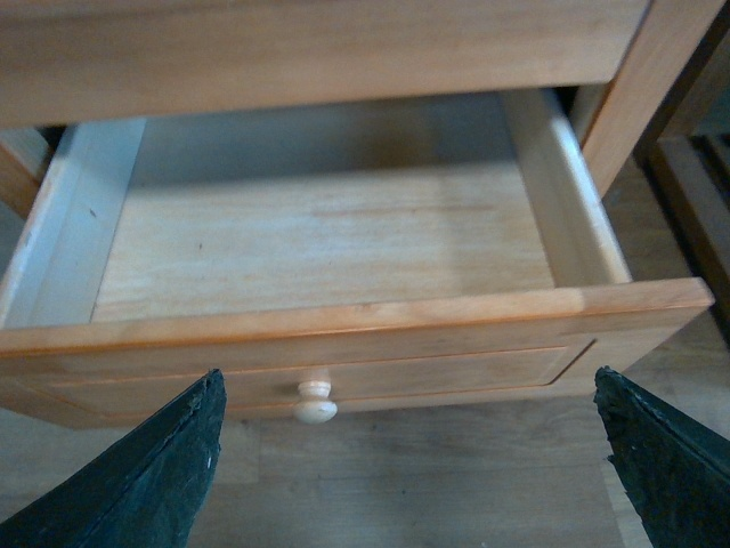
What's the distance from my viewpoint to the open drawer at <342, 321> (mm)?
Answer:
The open drawer at <342, 321> sits 202 millimetres from the camera.
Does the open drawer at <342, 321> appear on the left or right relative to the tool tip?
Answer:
With the gripper as reference, the open drawer at <342, 321> sits to the left.
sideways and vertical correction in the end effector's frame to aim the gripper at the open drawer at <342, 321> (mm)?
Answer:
In the tool frame, pointing the fingers straight at the open drawer at <342, 321> calls for a shift of 18 millimetres left and 47 millimetres down.
